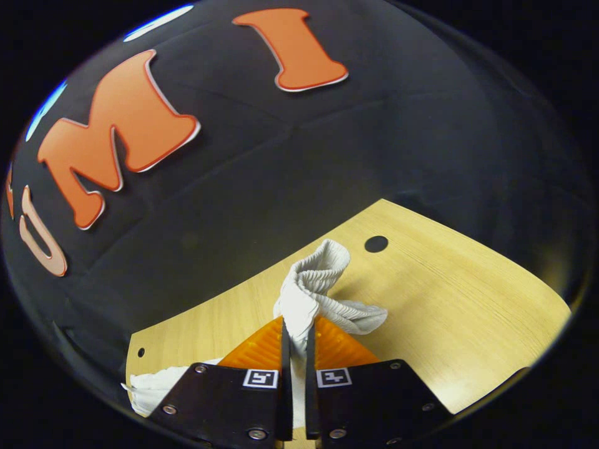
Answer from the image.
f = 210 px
Please tell me the depth of the spot at (191, 176) as seen from the camera.
[A] 19.8 centimetres [B] 81.8 centimetres [C] 31.8 centimetres [D] 51.0 centimetres
C
Which has more distance from the camera: the spot at (295, 290) or the spot at (417, 320)?
[A] the spot at (295, 290) [B] the spot at (417, 320)
B
How much distance separates the camera from the spot at (302, 111)?
[A] 71.1 centimetres [B] 32.7 centimetres
B
I'm checking: the spot at (185, 334) further than 70 centimetres from the camera?
[A] Yes [B] No
B
Give me the direct distance from the spot at (191, 176) to the spot at (421, 120).
[A] 58.6 centimetres [B] 36.2 centimetres
A
